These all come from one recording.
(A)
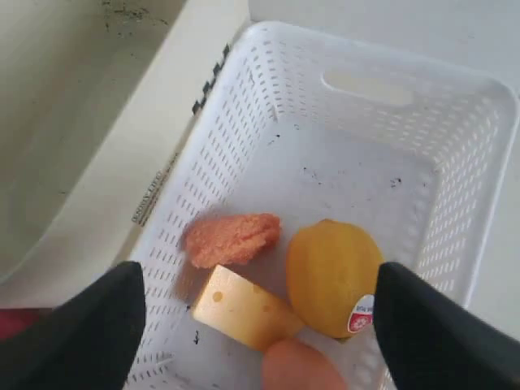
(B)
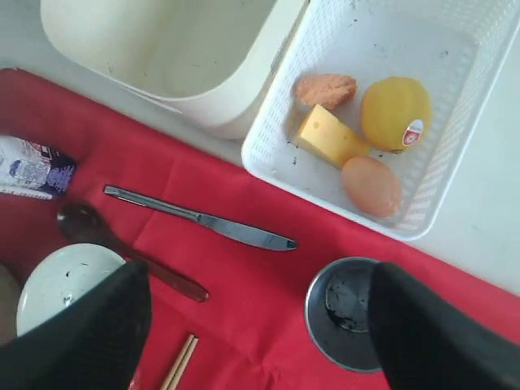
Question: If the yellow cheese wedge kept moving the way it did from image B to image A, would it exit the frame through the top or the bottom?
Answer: The bottom.

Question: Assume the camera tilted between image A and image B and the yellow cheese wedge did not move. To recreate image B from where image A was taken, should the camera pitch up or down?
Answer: Down.

